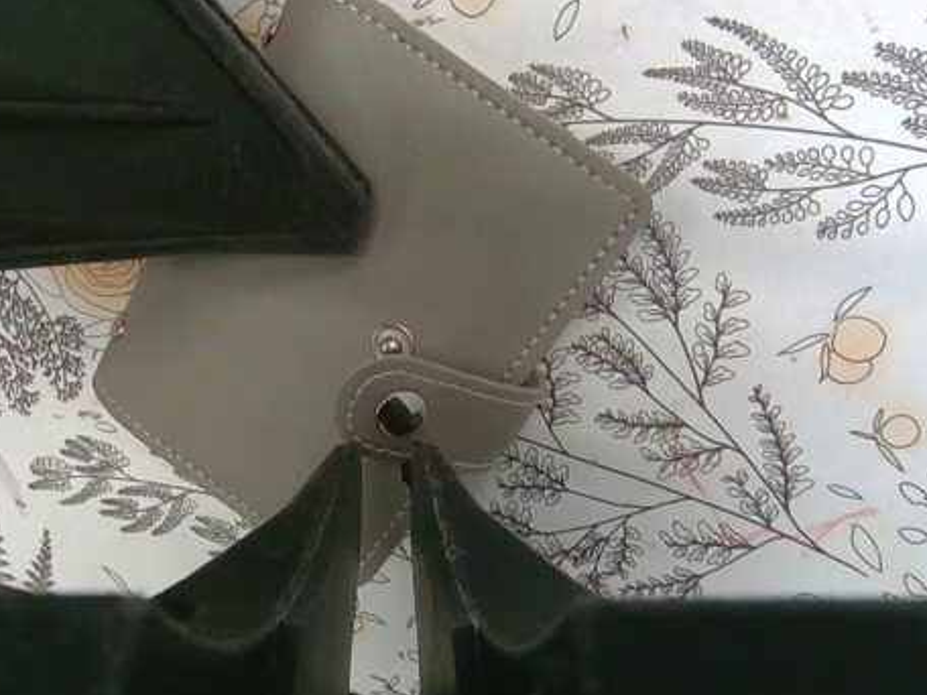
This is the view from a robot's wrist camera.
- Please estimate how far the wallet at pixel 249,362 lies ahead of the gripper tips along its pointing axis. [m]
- around 0.028 meters
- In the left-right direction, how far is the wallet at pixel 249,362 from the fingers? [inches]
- 1.1 inches left
